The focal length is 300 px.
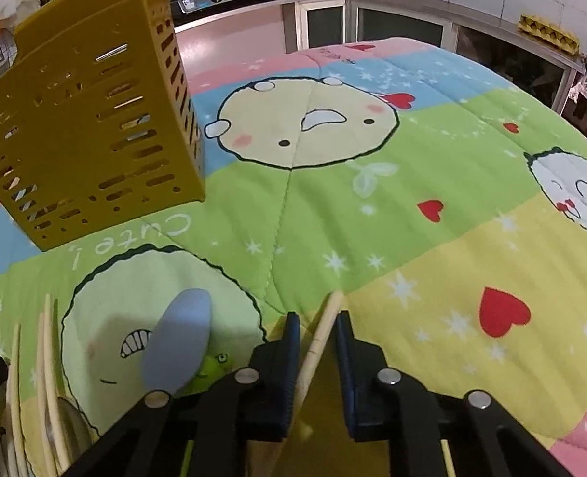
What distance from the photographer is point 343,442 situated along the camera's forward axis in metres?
0.09

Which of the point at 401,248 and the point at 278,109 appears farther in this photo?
the point at 278,109

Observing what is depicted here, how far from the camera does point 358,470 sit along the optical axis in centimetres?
8.3

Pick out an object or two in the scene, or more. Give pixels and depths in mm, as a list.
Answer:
- lone chopstick (320, 340): 113 mm

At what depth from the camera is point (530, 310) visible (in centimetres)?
10.4

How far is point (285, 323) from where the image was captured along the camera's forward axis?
11.2 centimetres

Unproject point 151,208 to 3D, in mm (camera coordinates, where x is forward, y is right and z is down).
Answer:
(178, -93, -19)

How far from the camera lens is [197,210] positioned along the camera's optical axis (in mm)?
173

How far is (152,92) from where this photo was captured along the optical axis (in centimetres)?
12.6

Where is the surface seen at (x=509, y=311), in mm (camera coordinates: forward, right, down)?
(106, 98, 33)

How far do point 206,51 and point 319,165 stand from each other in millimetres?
1055

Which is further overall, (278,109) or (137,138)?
(278,109)

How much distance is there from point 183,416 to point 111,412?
0.07m

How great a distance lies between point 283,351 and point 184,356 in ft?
0.14

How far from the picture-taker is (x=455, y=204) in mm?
146

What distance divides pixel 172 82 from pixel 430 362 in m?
0.19

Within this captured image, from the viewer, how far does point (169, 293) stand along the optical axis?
0.14m

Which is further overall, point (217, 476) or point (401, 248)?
point (401, 248)
